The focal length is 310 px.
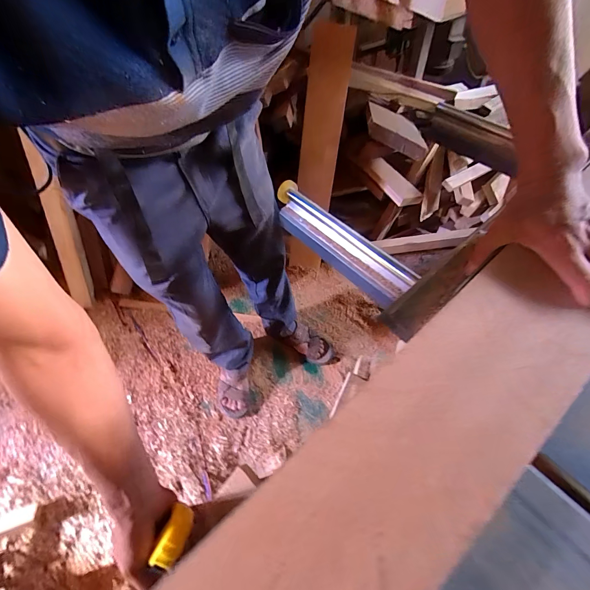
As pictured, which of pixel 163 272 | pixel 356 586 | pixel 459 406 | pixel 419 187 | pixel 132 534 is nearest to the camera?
pixel 356 586

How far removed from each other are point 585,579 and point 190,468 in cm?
89.7

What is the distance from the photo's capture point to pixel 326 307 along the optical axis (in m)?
1.190

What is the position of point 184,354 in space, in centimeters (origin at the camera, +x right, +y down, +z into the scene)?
(-39.2, 21.1, 111.3)

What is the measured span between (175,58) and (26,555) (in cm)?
115.1

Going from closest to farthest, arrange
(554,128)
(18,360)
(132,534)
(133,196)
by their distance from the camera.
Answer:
(18,360) → (554,128) → (132,534) → (133,196)

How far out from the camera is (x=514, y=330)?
283 mm

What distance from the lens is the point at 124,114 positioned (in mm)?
259

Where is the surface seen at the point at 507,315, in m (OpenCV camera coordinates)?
(0.199, 0.020, 0.293)

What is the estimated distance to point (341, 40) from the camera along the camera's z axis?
3.012 ft

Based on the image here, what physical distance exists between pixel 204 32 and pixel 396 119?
1.186m

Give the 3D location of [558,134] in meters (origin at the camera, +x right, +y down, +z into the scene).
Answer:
(0.257, -0.156, 0.305)

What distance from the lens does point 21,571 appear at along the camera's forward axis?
766mm

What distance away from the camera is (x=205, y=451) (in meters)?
0.932

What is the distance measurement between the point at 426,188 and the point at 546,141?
0.965 meters

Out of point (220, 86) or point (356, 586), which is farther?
point (220, 86)

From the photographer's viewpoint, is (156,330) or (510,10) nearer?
(510,10)

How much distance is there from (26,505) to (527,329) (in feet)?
3.987

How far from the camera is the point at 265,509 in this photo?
0.224m

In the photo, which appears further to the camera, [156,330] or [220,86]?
[156,330]

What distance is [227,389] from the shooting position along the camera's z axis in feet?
3.287

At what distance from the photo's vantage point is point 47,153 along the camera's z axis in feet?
1.523

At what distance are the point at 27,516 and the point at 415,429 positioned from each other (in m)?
1.105
